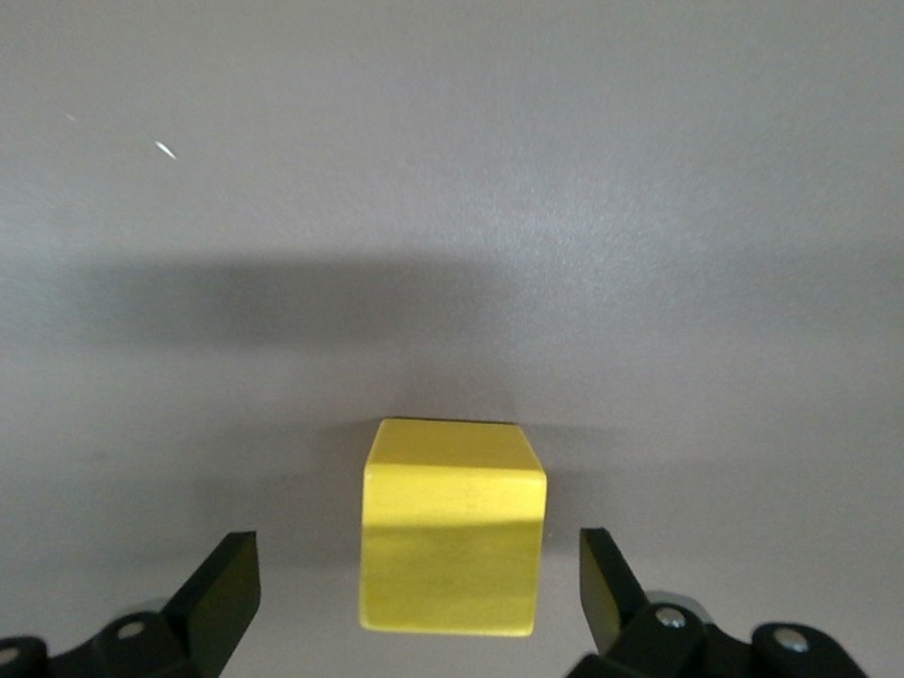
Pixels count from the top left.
Query: What left/right and up/down correction puts the yellow block dead ahead of the jaws? I need it in centimeters. Use a full sentence.
Result: To line the gripper up with the yellow block, it should move 1.0 cm to the right and 2.2 cm up.
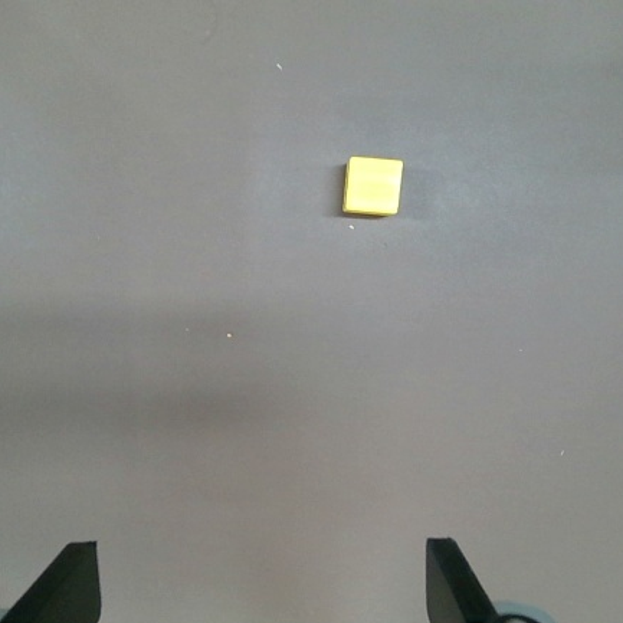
Query: What left/right and up/down correction puts the small bright yellow cube dead ahead of the jaws? I need it in centimeters. Use a full sentence.
Result: To line the gripper up with the small bright yellow cube, it should move 8.4 cm to the right and 17.4 cm up.
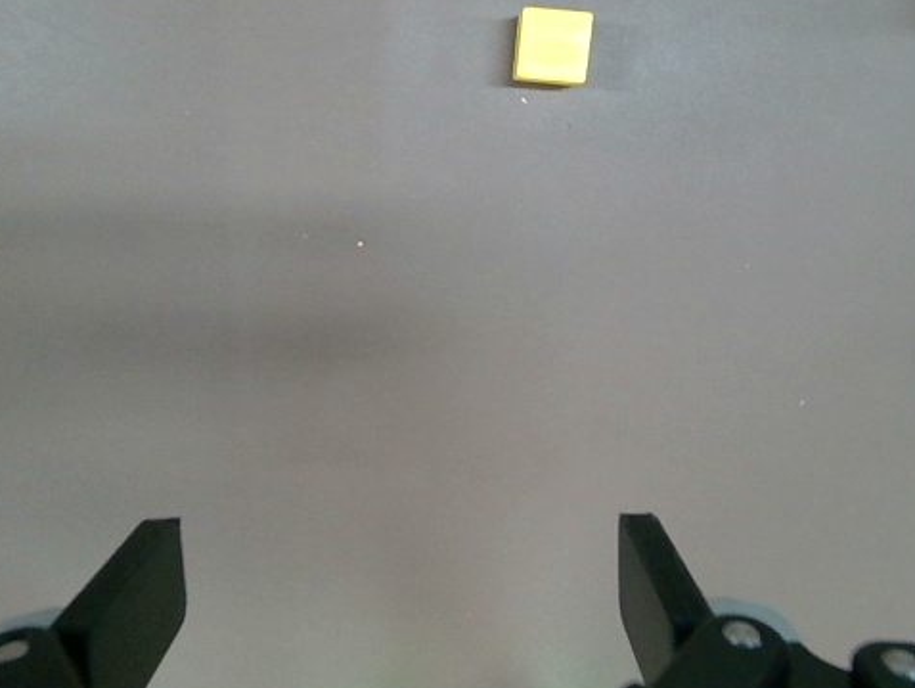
Query: What left/right and up/down correction puts the small bright yellow cube dead ahead of the jaws? I need it in centimeters. Use a full sentence.
Result: To line the gripper up with the small bright yellow cube, it should move 8.6 cm to the right and 17.3 cm up.
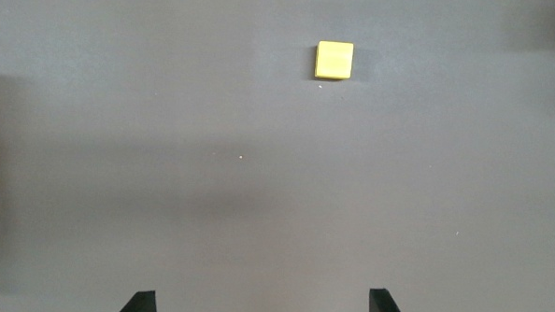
Query: What left/right and up/down correction puts the small bright yellow cube dead ahead of the jaws? I need it in centimeters. Use a full sentence.
Result: To line the gripper up with the small bright yellow cube, it should move 8.1 cm to the right and 17.4 cm up.
